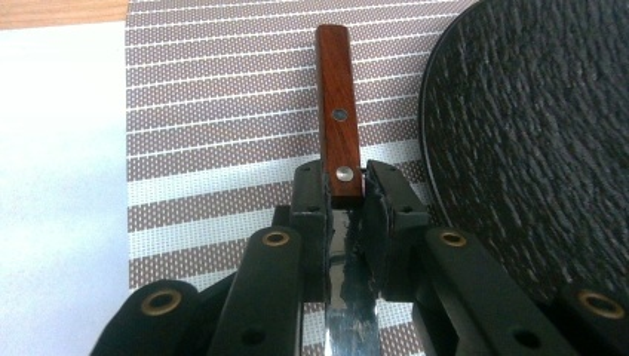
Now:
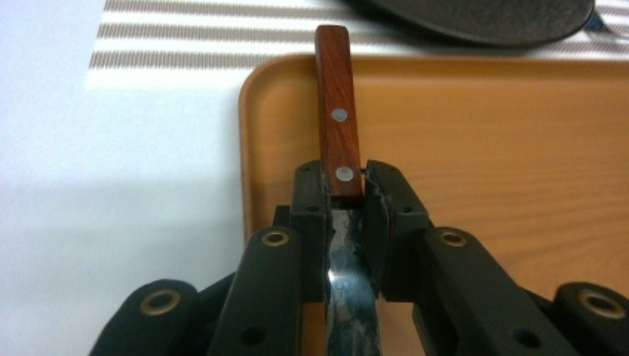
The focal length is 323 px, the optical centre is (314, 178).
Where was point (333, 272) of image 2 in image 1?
moved
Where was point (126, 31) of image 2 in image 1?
out of view
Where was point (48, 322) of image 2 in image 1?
out of view
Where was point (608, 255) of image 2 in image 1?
out of view
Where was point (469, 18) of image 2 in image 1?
out of view
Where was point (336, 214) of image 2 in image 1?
moved
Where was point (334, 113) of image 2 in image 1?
moved
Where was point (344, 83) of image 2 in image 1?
moved
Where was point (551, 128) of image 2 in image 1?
out of view
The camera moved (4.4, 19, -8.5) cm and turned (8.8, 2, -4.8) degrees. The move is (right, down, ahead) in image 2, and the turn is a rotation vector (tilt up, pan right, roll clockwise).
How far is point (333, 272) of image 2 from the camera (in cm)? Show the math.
Match in image 1: it moved, so can't triangulate
Depth by eye: about 8.6 cm
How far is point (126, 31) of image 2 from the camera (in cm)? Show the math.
Match in image 1: out of view, so can't triangulate
Depth by eye: about 17.5 cm
